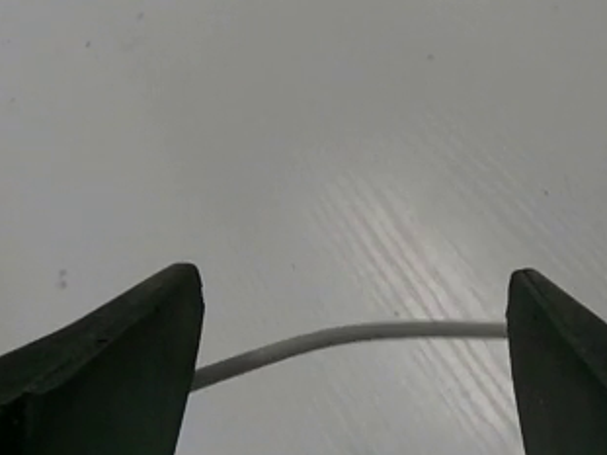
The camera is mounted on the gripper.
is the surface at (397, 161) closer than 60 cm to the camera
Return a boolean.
true
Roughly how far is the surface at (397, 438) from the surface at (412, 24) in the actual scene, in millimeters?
171 mm
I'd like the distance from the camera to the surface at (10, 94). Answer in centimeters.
38.3 cm
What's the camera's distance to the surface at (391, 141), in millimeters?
305 mm
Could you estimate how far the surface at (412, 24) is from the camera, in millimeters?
324 mm
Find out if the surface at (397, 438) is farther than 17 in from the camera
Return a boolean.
false
